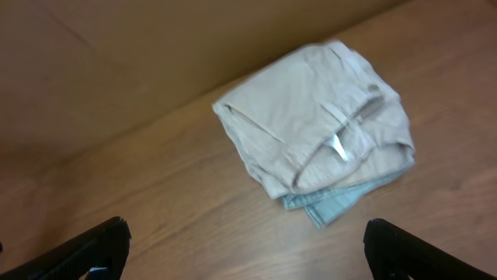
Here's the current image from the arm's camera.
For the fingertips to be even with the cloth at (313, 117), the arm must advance 32 centimetres.
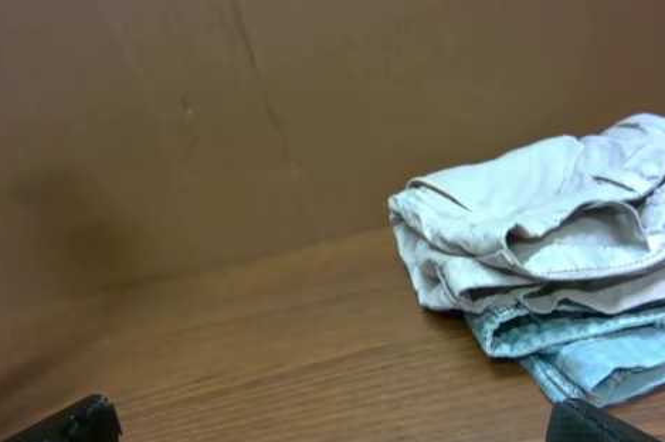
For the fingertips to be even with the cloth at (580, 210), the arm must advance 25 centimetres.
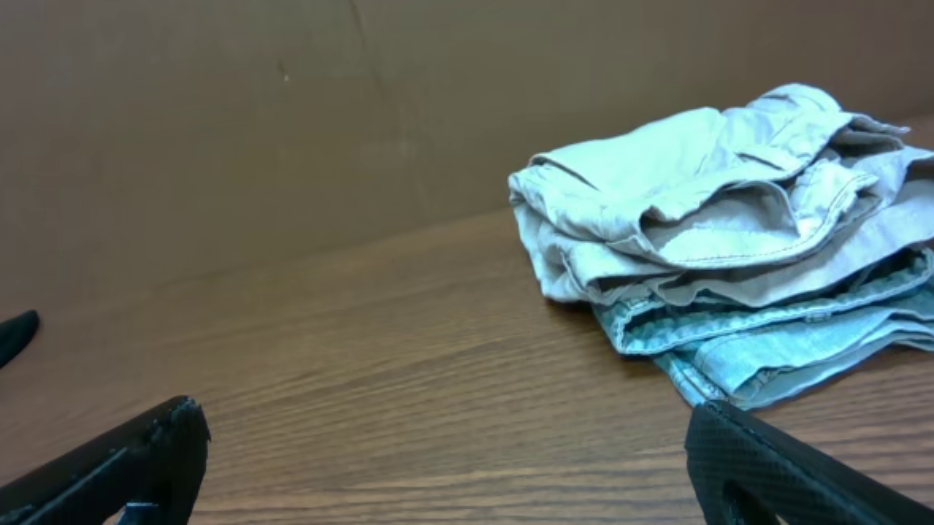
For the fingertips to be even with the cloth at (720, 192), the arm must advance 25 centimetres.
